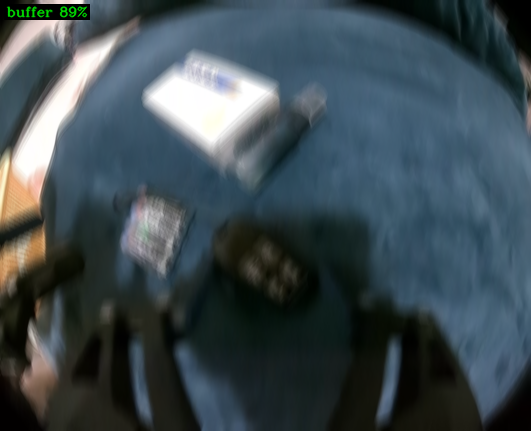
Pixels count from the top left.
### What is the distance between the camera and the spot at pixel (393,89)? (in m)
0.149 metres

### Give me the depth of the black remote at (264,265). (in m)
0.109 metres

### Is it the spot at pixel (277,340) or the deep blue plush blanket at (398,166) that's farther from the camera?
the deep blue plush blanket at (398,166)

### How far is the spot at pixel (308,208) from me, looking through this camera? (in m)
0.128 metres

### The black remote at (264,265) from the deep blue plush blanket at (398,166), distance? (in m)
0.122 metres

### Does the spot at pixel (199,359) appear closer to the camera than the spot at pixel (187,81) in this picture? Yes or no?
yes

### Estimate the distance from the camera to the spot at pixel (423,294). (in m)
0.098 metres

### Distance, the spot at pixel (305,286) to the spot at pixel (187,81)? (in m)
0.175 metres

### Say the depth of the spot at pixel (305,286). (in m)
0.114 metres

